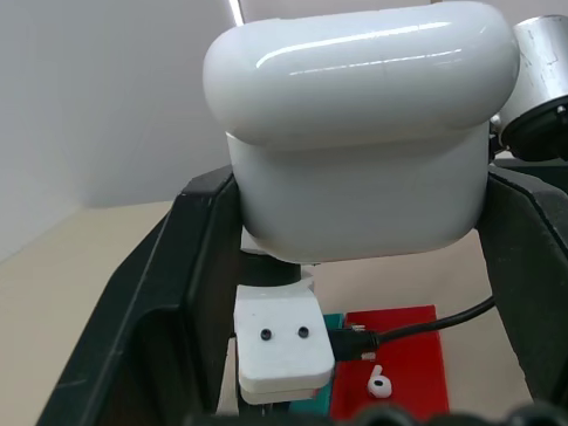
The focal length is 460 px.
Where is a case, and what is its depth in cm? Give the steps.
Pixel: (361, 156)
Edge pixels: (229, 147), (488, 122)
Apparent size = √((488 − 229)² + (147 − 122)²) = 260 px
Actual size ≈ 4.6 cm
Depth = focal length × actual size ÷ apparent size = 460 × 4.6 ÷ 260 = 8.1 cm
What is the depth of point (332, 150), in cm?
8.3
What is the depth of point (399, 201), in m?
0.087
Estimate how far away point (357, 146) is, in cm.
8.3
